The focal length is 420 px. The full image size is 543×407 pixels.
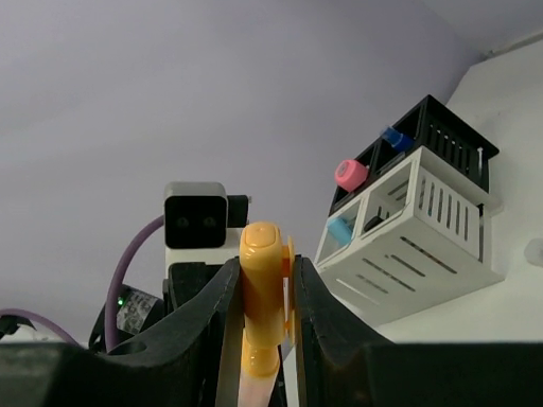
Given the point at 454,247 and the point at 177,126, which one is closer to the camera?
the point at 454,247

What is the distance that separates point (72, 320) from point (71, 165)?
0.263m

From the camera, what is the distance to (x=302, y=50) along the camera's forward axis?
2.469ft

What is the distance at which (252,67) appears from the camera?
74.1 centimetres

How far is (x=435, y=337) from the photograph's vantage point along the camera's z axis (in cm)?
45.9

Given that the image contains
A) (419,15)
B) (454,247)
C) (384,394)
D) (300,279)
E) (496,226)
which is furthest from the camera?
(419,15)

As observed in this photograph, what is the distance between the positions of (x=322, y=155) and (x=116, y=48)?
39.5 cm

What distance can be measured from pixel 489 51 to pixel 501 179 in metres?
0.397

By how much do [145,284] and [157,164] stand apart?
211 millimetres

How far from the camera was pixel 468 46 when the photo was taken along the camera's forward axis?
801 millimetres

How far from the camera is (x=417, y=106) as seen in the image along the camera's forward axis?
528 mm

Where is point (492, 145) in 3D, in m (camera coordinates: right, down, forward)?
(0.296, -0.078, 0.550)

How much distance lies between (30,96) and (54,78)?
1.89 inches

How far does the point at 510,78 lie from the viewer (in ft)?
2.085

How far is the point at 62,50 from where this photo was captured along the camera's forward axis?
68.6 centimetres

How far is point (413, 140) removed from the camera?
525mm

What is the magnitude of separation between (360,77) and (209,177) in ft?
1.087

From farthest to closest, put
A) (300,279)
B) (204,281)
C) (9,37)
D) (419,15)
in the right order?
(419,15) → (9,37) → (204,281) → (300,279)

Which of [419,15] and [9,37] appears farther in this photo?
[419,15]

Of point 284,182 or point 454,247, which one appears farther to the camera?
point 284,182

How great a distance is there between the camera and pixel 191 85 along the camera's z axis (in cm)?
72.7

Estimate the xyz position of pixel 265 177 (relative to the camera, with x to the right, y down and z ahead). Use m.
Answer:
(-0.010, -0.047, 0.762)

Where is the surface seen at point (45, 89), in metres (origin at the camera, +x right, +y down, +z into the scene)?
(-0.365, -0.184, 0.687)
